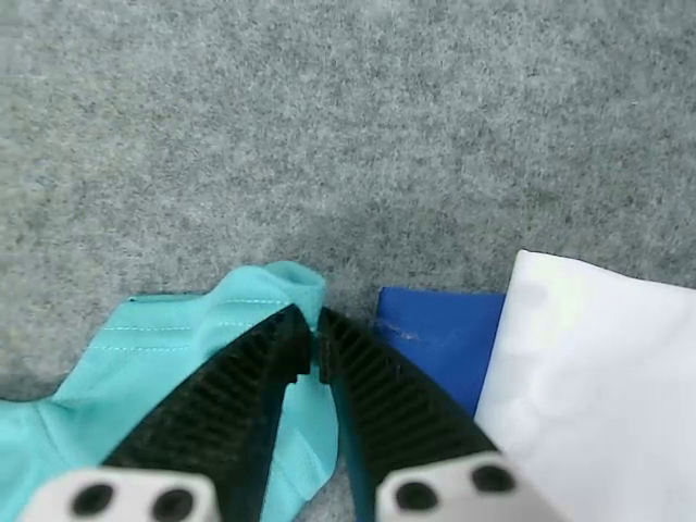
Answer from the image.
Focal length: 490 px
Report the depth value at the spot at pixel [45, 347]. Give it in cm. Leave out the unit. 17.6
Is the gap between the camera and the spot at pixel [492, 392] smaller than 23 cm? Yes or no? yes
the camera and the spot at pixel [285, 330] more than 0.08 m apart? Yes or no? yes
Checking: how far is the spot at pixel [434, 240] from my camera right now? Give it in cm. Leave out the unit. 17.8
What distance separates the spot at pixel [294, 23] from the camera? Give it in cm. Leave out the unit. 17.2
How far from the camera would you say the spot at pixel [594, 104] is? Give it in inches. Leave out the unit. 7.0
